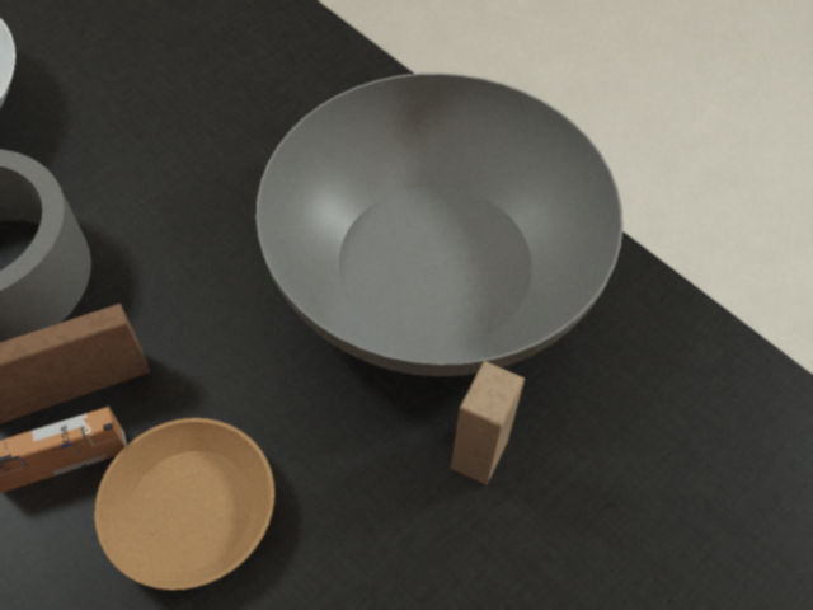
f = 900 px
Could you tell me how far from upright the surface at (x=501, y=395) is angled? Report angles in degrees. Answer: 90
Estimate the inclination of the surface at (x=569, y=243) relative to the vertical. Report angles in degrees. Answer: 48
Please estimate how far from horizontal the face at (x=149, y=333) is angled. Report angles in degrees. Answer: 0
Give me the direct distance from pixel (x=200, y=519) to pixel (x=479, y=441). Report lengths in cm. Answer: 13.5
